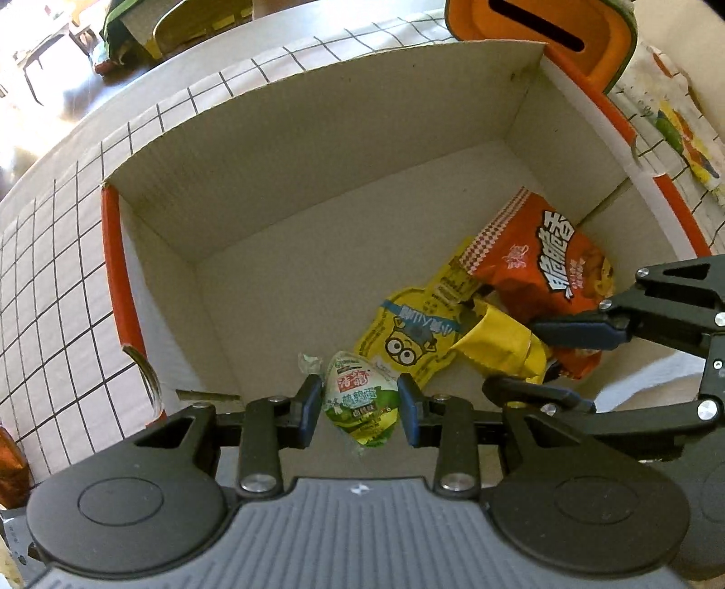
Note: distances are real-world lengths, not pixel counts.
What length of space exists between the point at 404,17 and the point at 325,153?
0.308 meters

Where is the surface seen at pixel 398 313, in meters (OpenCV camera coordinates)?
(0.023, 0.007, 0.199)

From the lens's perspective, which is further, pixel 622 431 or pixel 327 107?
pixel 327 107

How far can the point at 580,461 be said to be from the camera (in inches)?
2.30

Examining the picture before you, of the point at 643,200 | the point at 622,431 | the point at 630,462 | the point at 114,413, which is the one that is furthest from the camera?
the point at 114,413

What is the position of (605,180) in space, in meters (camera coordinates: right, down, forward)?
(0.160, -0.079, 0.168)

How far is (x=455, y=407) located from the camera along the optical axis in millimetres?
97

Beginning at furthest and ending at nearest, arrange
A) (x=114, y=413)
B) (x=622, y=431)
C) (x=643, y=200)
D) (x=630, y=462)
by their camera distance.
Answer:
1. (x=114, y=413)
2. (x=643, y=200)
3. (x=622, y=431)
4. (x=630, y=462)

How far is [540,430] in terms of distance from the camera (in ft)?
0.266

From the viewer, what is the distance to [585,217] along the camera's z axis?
0.203 m

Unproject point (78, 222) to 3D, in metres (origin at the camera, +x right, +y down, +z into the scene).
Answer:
(-0.272, -0.077, 0.238)

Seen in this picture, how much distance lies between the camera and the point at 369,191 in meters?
0.230

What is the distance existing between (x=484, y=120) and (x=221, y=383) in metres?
0.250

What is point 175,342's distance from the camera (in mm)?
138

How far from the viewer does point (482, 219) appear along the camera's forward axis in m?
0.227

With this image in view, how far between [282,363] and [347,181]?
4.93 inches

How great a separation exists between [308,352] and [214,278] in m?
0.082

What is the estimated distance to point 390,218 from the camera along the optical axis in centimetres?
22.6

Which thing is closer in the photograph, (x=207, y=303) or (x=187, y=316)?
(x=187, y=316)

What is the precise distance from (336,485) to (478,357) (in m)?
0.107

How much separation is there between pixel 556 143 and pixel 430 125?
0.094 metres

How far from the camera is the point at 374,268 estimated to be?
21.6cm
